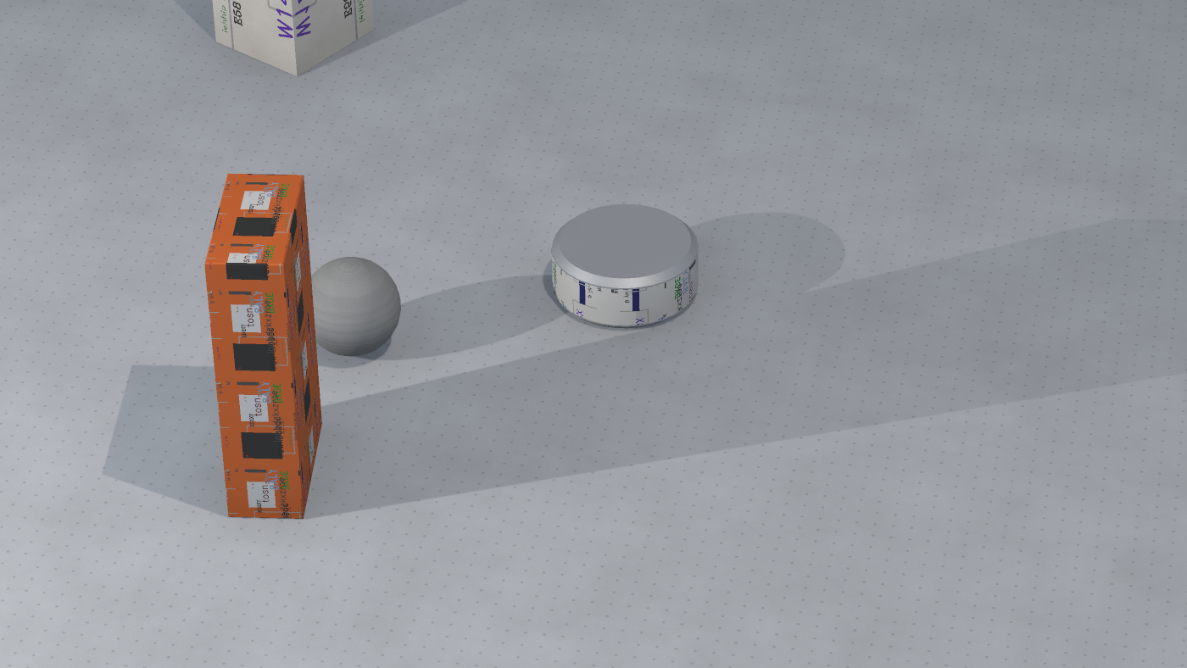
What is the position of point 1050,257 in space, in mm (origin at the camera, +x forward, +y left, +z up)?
(2111, -270, 45)

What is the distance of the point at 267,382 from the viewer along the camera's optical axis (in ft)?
6.12

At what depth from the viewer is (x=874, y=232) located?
2134 millimetres

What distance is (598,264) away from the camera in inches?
80.70

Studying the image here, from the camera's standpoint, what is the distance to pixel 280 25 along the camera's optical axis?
7.459ft

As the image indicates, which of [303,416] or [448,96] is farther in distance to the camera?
[448,96]

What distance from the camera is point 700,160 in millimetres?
2201

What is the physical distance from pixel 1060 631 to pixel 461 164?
0.55 meters

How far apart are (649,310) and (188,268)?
11.07 inches

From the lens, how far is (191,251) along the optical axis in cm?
212.9

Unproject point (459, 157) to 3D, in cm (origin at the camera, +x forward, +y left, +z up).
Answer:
(220.9, 8.3, 10.9)

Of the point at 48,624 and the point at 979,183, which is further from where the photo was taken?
the point at 979,183

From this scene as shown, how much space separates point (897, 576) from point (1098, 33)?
1.888 ft

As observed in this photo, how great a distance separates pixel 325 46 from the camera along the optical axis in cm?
229.9

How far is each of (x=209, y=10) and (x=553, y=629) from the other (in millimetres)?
675

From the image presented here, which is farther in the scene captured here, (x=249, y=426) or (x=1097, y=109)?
(x=1097, y=109)

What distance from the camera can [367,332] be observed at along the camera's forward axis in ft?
6.59
